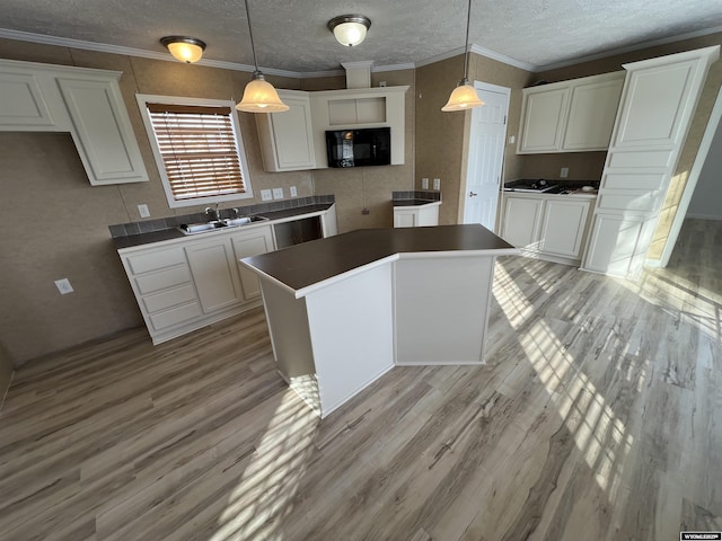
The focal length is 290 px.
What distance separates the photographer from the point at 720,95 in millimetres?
2850

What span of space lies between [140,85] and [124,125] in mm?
526

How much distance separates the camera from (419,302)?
6.61 feet

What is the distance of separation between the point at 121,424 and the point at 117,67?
2.83 meters

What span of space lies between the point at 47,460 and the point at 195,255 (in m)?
1.61

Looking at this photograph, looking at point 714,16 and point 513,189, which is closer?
point 714,16

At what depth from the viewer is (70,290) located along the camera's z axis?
256cm

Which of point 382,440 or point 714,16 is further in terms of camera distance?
point 714,16

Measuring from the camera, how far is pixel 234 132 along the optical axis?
319 cm

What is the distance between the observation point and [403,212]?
11.5 feet

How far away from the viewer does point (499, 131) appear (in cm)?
369

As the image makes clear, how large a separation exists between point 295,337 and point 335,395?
0.45 metres

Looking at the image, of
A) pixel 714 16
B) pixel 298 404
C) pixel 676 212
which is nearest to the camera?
pixel 298 404

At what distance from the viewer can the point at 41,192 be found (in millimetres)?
2334

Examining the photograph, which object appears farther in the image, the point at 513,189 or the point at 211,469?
the point at 513,189

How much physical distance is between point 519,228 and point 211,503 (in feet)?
14.1

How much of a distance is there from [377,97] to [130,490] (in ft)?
12.8

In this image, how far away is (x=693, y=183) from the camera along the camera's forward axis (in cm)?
312

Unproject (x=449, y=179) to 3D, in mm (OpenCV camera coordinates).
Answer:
(1055, -1081, 3494)

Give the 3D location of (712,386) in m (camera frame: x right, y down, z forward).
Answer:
(2.22, 0.73, 1.85)

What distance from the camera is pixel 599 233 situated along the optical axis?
341 cm

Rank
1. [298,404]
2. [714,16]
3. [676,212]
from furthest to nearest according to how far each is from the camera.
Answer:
[676,212] → [714,16] → [298,404]

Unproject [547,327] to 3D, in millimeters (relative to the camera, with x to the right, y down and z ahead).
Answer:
(1624, 496, 2553)
